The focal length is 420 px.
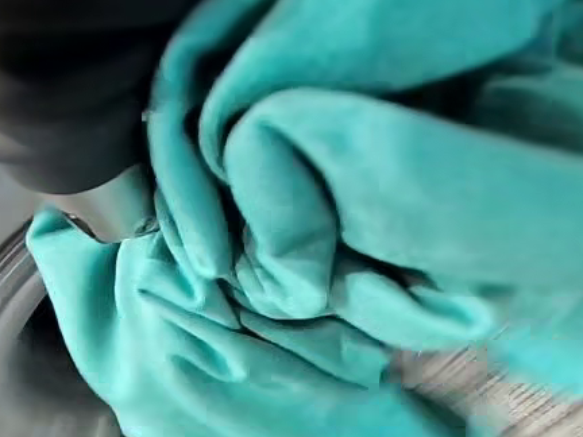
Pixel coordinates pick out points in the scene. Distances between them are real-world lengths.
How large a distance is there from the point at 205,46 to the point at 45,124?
0.027m

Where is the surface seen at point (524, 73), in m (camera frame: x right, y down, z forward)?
(0.038, -0.024, 0.071)

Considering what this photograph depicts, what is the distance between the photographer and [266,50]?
6.2 cm

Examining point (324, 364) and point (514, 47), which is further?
point (324, 364)

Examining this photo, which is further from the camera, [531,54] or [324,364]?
[324,364]

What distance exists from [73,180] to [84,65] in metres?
0.023

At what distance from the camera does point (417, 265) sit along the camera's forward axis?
8.1cm

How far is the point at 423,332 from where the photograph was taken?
0.084 metres

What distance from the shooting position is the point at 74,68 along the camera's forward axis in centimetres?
5.9

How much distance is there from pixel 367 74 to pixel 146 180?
4.4 centimetres

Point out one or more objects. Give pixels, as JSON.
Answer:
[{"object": "teal cloth", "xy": [401, 201]}]

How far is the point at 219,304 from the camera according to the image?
8.5cm

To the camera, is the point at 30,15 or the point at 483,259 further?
the point at 483,259

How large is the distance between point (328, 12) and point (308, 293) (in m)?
0.047

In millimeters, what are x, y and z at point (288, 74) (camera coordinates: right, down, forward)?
(-1, -22, 64)

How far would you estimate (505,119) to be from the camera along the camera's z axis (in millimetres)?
73

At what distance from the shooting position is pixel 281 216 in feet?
0.242

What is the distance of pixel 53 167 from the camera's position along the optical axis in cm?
7.1
